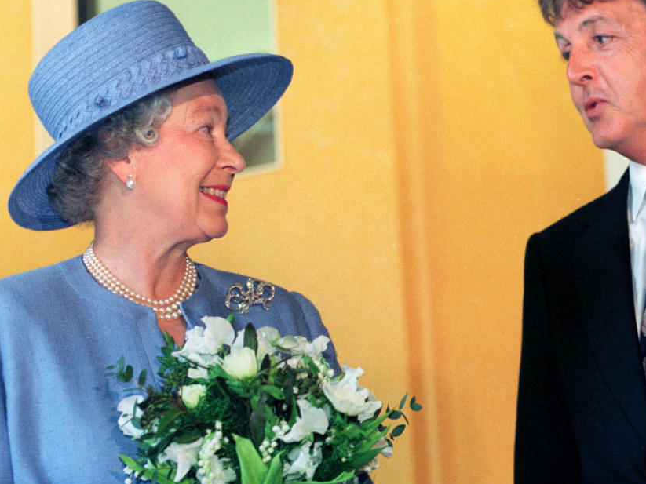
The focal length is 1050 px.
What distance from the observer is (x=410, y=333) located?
3.00m

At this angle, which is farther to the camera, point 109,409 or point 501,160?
point 501,160

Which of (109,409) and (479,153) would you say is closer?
(109,409)

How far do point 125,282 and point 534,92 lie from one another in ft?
5.33

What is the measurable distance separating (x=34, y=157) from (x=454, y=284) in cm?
140

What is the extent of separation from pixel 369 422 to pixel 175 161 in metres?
0.66

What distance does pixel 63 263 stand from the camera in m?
2.11

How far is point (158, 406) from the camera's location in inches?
66.4

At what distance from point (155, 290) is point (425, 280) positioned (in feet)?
3.71

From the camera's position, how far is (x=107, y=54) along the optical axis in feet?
6.69

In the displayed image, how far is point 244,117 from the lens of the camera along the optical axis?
2375mm

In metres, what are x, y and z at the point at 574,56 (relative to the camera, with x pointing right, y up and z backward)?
(0.54, 0.40, -2.24)

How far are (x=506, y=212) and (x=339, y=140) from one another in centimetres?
55

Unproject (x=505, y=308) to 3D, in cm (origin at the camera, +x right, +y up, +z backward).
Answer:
(55, -20, -311)

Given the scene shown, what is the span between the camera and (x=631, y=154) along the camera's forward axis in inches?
85.6

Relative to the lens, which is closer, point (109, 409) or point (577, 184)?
point (109, 409)

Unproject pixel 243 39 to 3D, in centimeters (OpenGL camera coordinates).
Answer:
(-25, 64, -336)

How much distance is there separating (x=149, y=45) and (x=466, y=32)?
1390 millimetres

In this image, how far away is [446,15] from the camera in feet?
10.5

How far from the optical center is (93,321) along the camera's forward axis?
6.54ft

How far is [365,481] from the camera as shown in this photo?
76.4 inches
